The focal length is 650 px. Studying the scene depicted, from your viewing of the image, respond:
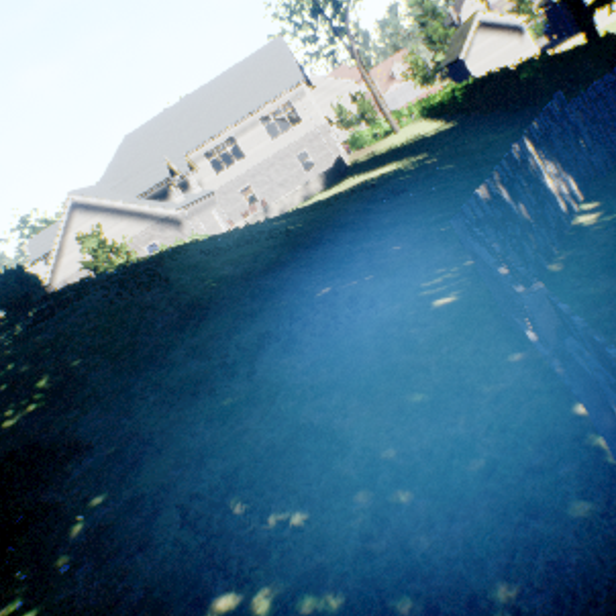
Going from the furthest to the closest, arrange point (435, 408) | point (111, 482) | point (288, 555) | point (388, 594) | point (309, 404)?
point (111, 482)
point (309, 404)
point (435, 408)
point (288, 555)
point (388, 594)

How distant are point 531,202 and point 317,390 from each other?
10.4 ft

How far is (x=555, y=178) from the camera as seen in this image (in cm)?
804

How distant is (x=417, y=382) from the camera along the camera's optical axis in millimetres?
5868

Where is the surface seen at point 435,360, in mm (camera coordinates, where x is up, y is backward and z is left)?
(-456, -6122, -1172)

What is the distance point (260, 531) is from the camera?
192 inches

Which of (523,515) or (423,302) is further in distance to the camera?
(423,302)

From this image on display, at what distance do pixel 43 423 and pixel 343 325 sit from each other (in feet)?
14.8

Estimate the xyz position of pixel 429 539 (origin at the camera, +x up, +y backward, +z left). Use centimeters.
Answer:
(-135, -406, -72)

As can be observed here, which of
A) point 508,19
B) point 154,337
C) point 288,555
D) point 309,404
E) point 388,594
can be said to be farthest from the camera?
point 508,19

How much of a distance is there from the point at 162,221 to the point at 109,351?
3044 cm

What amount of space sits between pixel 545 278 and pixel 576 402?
245 centimetres

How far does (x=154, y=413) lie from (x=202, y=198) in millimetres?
37944

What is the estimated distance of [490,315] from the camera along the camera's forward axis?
6516 mm

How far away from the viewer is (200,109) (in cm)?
5036

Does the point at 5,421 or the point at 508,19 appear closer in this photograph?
the point at 5,421

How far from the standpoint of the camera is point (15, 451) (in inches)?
334

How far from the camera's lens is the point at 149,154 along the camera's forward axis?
50.5 metres

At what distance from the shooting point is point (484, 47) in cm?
4957

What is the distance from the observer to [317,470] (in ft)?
17.2

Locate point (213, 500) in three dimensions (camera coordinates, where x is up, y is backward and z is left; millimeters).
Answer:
(-1502, -5364, 757)

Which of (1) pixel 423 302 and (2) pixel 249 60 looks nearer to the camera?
(1) pixel 423 302

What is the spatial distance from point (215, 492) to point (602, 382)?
3687 millimetres
